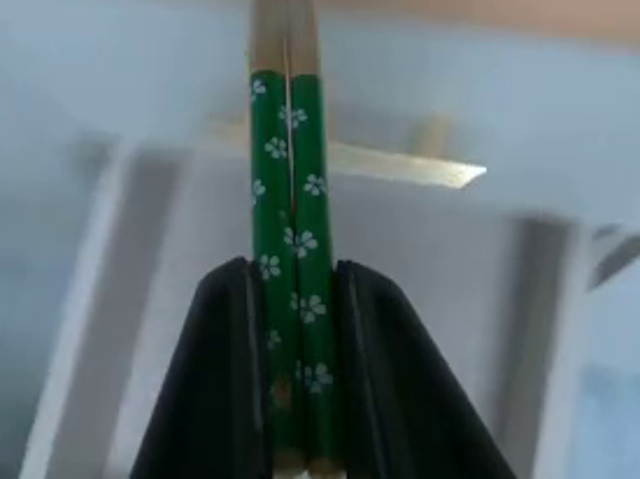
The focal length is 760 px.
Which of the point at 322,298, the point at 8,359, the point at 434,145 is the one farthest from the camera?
the point at 8,359

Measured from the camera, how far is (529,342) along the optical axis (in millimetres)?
572

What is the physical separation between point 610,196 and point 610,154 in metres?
0.06

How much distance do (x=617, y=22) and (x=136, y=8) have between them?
0.21m

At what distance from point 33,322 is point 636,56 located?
35.52 inches

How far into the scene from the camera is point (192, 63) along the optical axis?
1.337ft

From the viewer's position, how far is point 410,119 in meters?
0.43

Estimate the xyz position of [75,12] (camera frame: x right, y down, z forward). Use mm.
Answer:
(-122, -113, 379)

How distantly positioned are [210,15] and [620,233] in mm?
332

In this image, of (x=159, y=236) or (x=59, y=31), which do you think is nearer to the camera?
(x=59, y=31)

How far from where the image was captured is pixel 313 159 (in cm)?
15.8

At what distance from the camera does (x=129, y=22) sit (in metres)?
0.38

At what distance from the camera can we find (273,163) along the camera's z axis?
0.512 ft

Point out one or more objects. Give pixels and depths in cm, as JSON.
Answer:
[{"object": "chopsticks", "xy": [287, 145], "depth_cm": 16.1}]

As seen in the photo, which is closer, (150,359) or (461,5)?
(461,5)

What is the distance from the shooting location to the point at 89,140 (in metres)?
0.53

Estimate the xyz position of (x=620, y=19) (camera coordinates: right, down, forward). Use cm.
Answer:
(12.1, -8.9, 33.2)

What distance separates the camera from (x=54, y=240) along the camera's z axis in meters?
0.84
